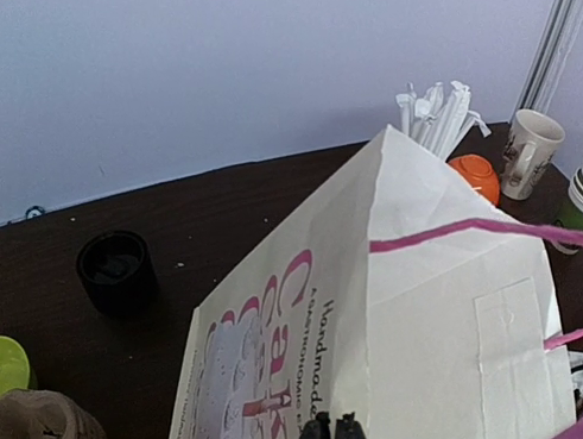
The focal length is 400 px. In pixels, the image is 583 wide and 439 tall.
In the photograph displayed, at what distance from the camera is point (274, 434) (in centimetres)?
11.9

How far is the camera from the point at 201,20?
1.611 ft

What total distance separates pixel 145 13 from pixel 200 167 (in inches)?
10.70

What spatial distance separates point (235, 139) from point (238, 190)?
90 millimetres

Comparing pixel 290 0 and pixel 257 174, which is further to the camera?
pixel 257 174

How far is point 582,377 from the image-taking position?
25.0cm

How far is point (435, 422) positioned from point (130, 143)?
56.4 centimetres

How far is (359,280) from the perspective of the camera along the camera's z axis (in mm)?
116

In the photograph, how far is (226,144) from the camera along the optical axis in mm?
642

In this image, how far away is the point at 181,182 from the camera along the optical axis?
63.0 centimetres

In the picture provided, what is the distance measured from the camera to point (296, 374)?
0.121 metres

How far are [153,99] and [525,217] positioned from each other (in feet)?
2.040

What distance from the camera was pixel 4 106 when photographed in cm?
46.1

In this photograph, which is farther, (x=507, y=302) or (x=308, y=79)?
(x=308, y=79)

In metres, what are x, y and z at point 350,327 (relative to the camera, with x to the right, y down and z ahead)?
(0.016, 0.030, 0.109)

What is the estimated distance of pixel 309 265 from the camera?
5.75 inches

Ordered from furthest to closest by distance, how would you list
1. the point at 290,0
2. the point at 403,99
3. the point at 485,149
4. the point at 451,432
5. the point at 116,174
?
the point at 485,149, the point at 116,174, the point at 290,0, the point at 403,99, the point at 451,432

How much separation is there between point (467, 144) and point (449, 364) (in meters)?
0.649

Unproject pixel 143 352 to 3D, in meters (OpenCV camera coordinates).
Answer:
(-0.175, 0.152, 0.426)

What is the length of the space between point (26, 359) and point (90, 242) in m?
0.159

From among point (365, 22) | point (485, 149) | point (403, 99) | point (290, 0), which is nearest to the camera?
point (403, 99)

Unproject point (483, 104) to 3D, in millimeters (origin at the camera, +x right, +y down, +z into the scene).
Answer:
(406, -250, 760)

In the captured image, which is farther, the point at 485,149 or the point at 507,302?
the point at 485,149
